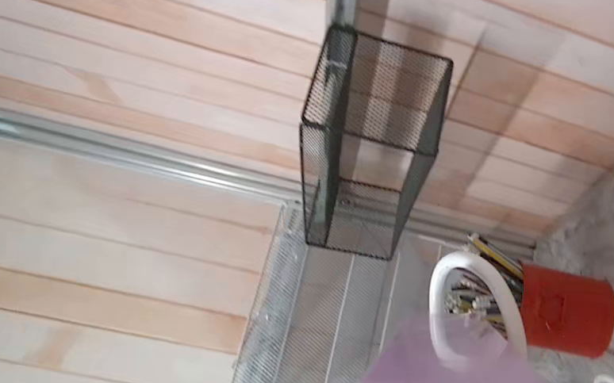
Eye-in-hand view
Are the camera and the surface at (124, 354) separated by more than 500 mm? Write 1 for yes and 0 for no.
1

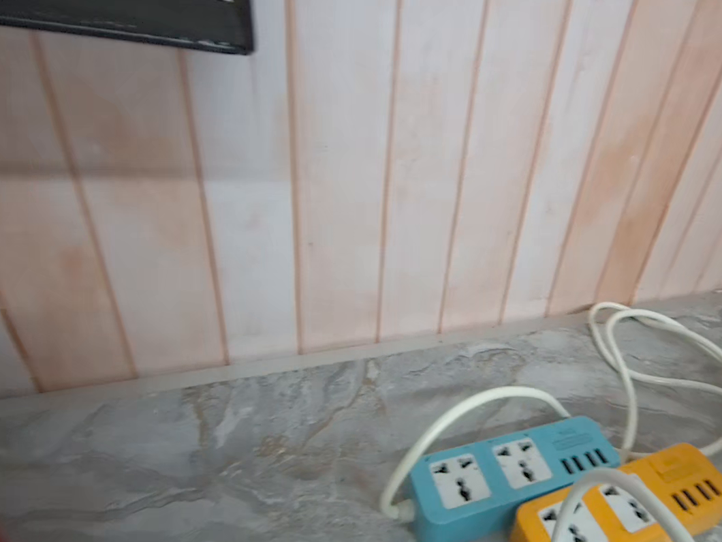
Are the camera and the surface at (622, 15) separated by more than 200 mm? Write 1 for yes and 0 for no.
1

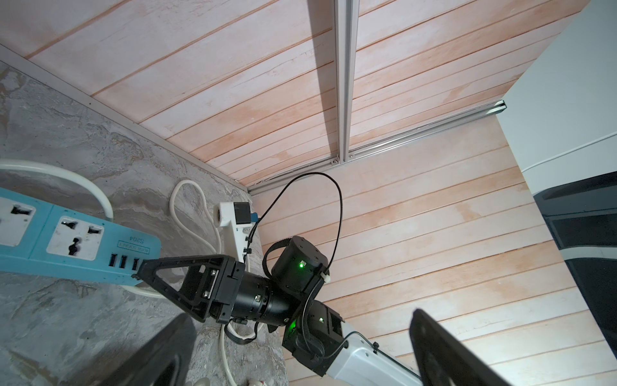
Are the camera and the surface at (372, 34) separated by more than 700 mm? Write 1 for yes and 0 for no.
0

